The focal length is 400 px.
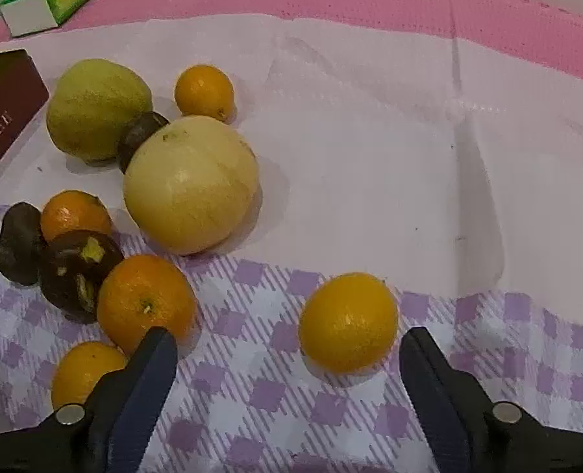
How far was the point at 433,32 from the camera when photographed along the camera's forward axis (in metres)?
0.299

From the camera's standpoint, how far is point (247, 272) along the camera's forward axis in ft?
0.599

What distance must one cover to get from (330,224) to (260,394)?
0.288 feet

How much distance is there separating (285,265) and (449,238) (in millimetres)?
81

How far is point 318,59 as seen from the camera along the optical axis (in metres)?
0.276

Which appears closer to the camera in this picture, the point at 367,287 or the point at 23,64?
the point at 367,287

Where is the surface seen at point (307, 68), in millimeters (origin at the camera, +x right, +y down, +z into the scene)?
(12, -121, 271)

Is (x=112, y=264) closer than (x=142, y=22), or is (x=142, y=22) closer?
(x=112, y=264)

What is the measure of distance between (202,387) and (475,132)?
0.643 feet

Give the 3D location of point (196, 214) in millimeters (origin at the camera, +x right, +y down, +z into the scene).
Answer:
(-40, -9, 164)

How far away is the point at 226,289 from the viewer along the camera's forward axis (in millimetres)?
178

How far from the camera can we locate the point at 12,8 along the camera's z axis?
354mm

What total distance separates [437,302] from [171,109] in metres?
0.206

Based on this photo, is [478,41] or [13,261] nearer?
[13,261]

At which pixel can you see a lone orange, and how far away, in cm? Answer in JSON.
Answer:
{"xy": [348, 320], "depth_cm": 13.4}

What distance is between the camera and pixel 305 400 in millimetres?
149

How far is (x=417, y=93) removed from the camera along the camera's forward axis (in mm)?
247

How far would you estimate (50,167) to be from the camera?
0.234 m
